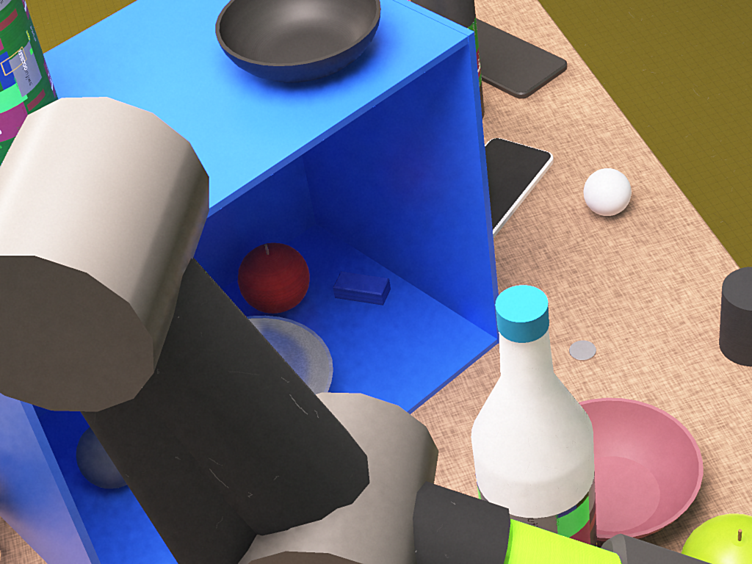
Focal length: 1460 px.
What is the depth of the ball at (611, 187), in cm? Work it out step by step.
True size ≈ 4.2 cm
Edges: (590, 208), (624, 175)
Size in pixels = √((624 - 590)² + (208 - 175)²) = 47 px
Distance from the camera = focal length · true size / size in pixels = 1460 · 4.2 / 47 = 130.5 cm
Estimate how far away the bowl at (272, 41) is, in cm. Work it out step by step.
True size ≈ 10.4 cm
Edges: (218, 41), (371, 41)
Size in pixels = 371 - 218 = 153 px
Distance from the camera = focal length · true size / size in pixels = 1460 · 10.4 / 153 = 99.2 cm
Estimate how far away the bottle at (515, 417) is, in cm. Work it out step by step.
True size ≈ 6.8 cm
Edges: (476, 419), (586, 414)
Size in pixels = √((586 - 476)² + (419 - 414)²) = 110 px
Distance from the camera = focal length · true size / size in pixels = 1460 · 6.8 / 110 = 90.3 cm
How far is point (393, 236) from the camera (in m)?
1.26
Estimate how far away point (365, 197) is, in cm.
125.8
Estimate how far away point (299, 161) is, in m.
1.30
